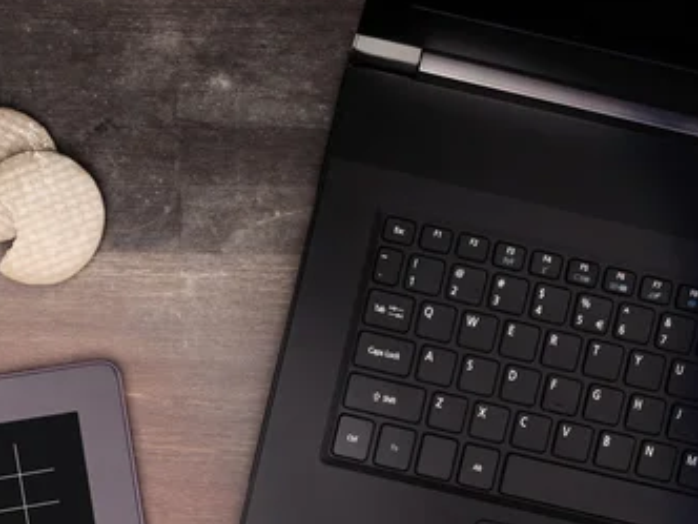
Can you tell how far the round biscuit located at (47, 215) is from the camera (millimeters)? Leave out the unit.
Answer: 808
Next, the distance between the round biscuit located at (47, 215) and the keyboard key located at (604, 497). In millimeters, please. Leave out the unit.
Answer: 281
Is the camera more than 600 mm away from the keyboard key located at (604, 497)?
Answer: yes
depth from camera for the spot at pixel (684, 85)
In millimeters, please. Leave out the unit.
Answer: 786
